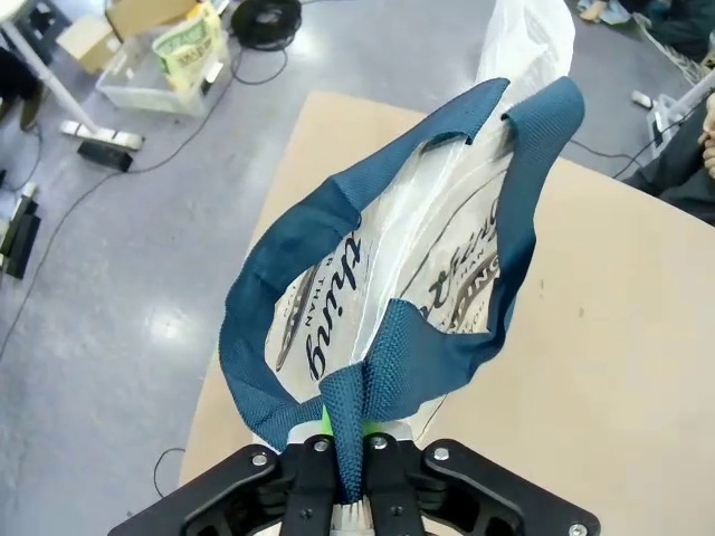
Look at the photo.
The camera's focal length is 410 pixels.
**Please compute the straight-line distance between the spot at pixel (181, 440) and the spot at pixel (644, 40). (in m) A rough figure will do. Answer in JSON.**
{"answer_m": 3.1}

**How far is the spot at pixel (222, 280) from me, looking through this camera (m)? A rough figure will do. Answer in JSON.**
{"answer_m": 1.3}

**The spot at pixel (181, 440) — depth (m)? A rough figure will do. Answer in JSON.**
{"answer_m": 1.2}

